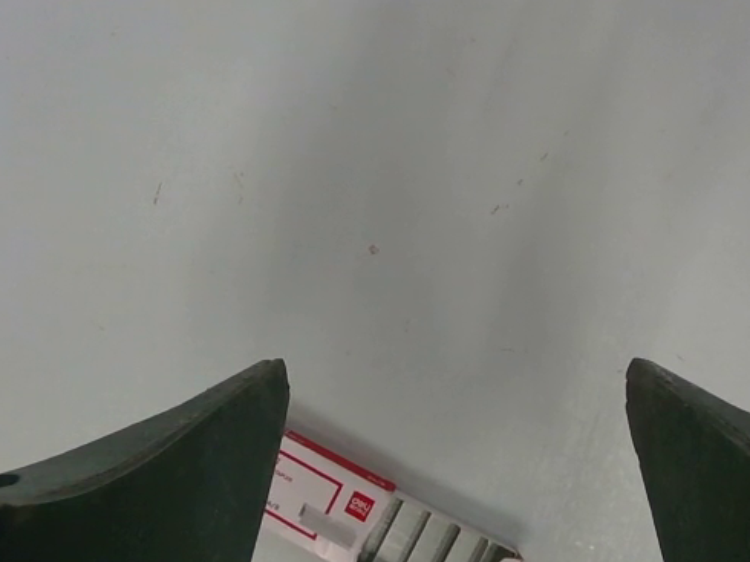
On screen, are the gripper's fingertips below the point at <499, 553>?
no
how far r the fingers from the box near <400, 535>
~13.2 cm
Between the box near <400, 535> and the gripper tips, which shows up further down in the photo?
the box near <400, 535>
